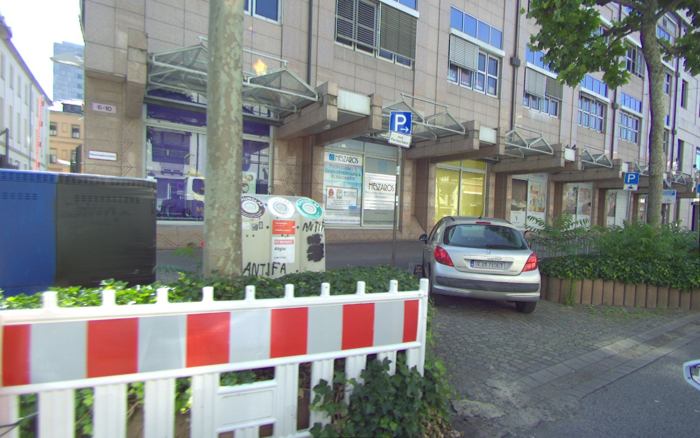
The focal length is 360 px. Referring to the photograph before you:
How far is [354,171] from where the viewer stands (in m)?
13.3

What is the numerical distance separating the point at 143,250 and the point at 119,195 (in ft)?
2.37

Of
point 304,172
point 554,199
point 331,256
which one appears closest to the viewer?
point 331,256

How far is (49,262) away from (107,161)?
238 inches

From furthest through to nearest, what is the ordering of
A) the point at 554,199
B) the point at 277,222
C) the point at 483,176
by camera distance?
the point at 554,199, the point at 483,176, the point at 277,222

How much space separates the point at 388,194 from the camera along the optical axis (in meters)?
14.2

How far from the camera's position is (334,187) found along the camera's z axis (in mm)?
12878

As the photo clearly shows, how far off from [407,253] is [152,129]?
8.05 metres

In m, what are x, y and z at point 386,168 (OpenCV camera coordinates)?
(1.40, -2.10, 14.75)

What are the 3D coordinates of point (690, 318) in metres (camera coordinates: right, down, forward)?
(5.53, 1.52, 5.87)

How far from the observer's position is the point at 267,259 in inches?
219

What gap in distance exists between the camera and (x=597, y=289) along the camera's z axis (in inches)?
261

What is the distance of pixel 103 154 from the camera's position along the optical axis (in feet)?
29.7

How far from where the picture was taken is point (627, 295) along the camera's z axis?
6.59 metres

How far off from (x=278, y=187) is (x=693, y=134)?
136ft

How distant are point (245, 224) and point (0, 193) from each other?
2.64 metres

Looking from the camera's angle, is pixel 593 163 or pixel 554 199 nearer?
pixel 593 163

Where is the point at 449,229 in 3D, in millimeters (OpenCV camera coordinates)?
(1757, 142, 6512)

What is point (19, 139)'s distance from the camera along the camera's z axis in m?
37.3

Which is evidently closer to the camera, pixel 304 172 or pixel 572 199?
pixel 304 172

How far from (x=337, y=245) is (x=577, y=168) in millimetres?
14712

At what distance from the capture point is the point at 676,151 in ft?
105

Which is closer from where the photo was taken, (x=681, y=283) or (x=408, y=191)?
(x=681, y=283)
